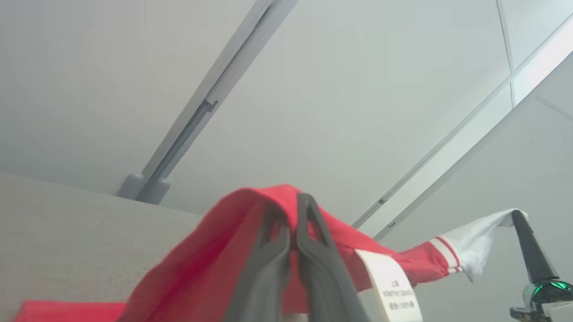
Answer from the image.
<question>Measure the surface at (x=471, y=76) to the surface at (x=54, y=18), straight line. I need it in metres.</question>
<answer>1.262 m</answer>
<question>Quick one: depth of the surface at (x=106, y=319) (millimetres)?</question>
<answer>278 mm</answer>
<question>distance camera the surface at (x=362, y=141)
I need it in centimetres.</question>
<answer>107.3 cm</answer>
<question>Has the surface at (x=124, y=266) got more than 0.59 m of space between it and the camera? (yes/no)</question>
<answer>no</answer>
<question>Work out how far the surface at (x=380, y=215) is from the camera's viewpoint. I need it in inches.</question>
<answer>53.3 in</answer>
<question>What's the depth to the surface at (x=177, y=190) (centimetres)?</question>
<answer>83.4 cm</answer>
